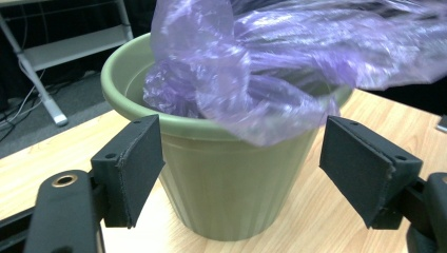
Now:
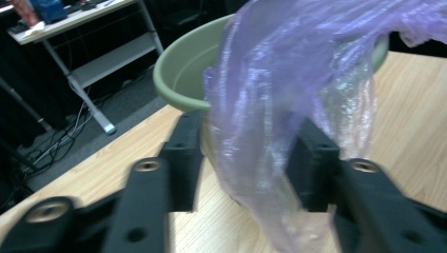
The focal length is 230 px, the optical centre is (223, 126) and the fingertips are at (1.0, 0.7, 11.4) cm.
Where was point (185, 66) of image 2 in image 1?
[140, 70]
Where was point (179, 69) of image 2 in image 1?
[134, 71]
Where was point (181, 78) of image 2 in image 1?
[134, 82]
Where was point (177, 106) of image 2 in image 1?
[121, 113]
